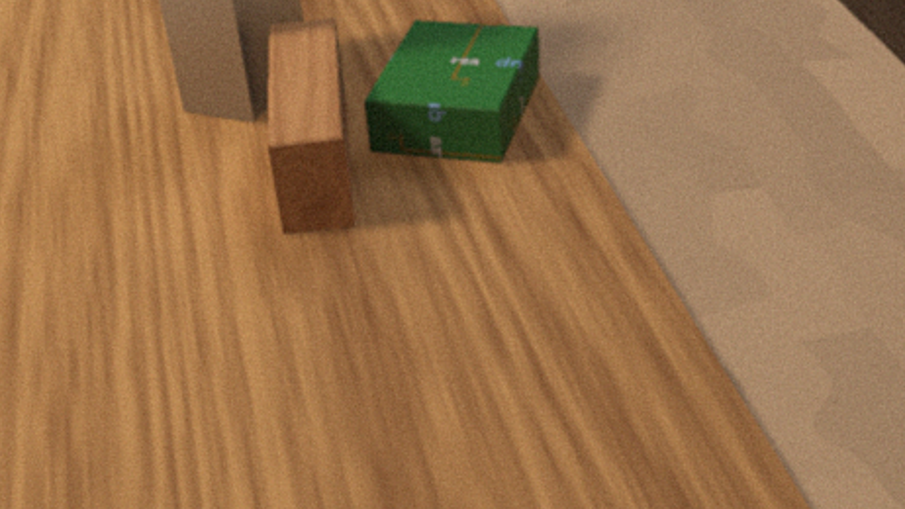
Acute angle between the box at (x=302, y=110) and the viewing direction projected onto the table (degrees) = 3 deg
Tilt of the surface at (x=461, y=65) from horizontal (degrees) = 0 deg
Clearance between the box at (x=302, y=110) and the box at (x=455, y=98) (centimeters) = 0.8 cm
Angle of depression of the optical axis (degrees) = 36 deg
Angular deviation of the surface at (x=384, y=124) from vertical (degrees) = 0 deg
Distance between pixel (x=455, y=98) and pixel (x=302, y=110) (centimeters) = 6.1 cm
